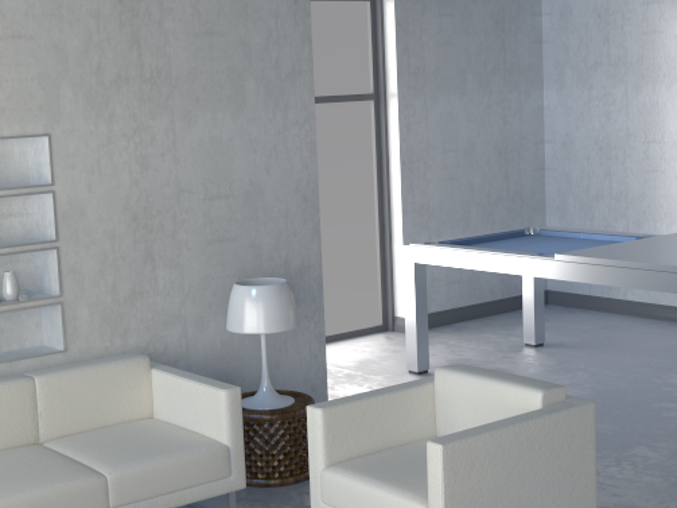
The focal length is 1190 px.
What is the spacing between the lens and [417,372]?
7.58m

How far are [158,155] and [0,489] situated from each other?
6.03 feet

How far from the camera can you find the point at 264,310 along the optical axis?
544 centimetres

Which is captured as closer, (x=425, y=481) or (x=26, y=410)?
(x=425, y=481)

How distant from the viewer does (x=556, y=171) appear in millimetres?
9631

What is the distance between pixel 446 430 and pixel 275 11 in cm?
231

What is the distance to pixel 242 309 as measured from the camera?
17.9ft

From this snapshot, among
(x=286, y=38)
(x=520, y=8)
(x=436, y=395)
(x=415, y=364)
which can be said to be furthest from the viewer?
(x=520, y=8)

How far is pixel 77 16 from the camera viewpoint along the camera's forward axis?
5.25 metres

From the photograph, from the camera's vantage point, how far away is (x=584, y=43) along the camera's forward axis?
927 cm

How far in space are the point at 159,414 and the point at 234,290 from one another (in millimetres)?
667

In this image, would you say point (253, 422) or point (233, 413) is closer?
point (233, 413)

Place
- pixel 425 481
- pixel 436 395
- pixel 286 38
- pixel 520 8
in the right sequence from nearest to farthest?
pixel 425 481, pixel 436 395, pixel 286 38, pixel 520 8

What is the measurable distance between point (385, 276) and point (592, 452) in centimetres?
449

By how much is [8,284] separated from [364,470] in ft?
6.11

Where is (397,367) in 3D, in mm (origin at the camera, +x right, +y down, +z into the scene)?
(381, 736, 7811)

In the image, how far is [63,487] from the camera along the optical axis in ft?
14.6

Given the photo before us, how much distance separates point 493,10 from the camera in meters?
9.21

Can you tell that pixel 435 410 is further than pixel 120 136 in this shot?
No

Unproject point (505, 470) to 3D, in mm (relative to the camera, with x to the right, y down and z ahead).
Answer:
(584, 762, 4248)

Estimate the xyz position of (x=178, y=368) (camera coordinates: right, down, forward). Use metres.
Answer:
(-0.78, 0.55, 5.73)

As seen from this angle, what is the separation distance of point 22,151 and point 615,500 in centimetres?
303

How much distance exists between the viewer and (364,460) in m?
4.61
